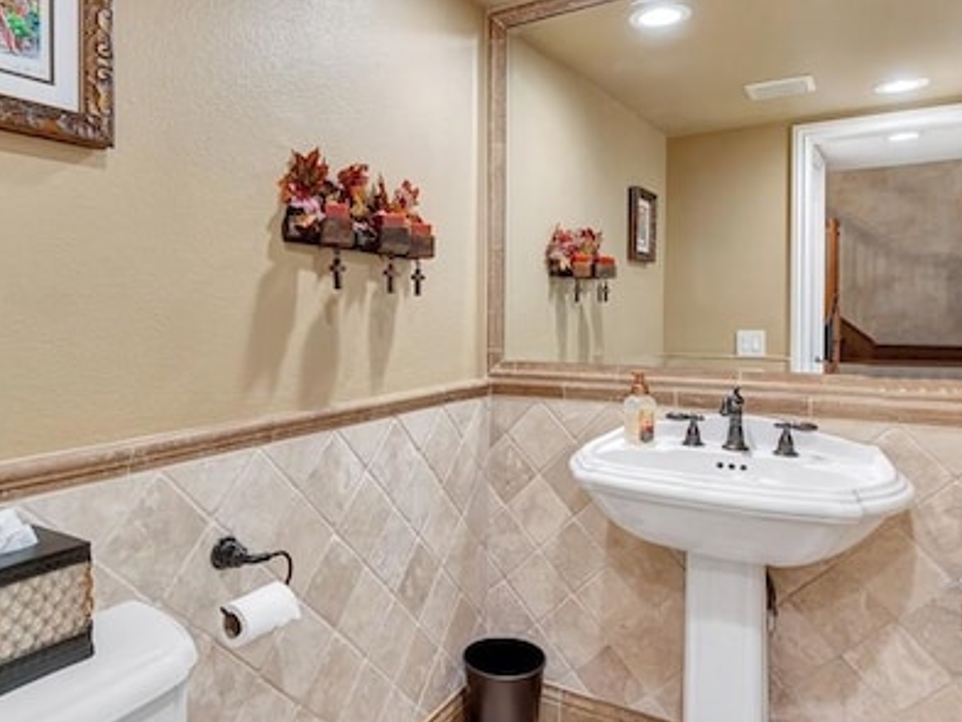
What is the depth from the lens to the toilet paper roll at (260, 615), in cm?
129.2
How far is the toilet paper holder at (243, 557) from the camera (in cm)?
135.7
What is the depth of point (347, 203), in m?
1.612
